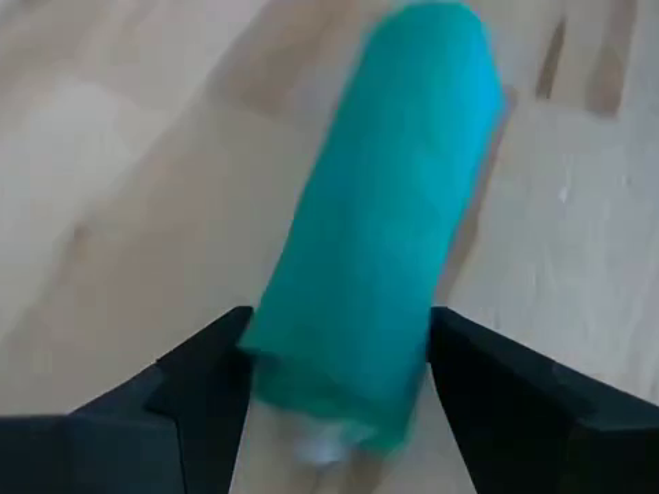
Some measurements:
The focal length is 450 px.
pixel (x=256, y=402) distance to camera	104 mm
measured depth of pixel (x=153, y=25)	161 mm
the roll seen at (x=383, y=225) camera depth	98 mm
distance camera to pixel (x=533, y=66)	164 mm
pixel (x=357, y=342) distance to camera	88 mm
